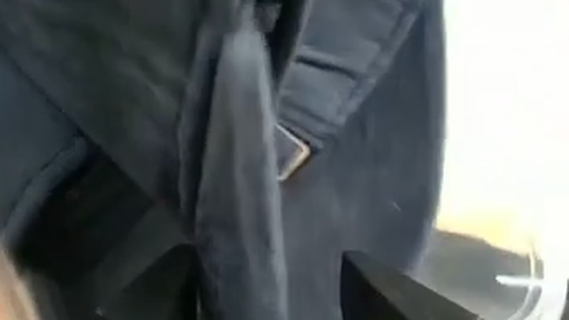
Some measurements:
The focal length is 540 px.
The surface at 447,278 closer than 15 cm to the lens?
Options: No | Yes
No
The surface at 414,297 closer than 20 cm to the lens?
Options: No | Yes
Yes
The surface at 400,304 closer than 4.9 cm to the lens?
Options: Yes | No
No
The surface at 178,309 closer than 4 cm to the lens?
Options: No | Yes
No
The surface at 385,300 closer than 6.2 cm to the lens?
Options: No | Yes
No
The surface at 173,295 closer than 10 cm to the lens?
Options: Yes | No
Yes
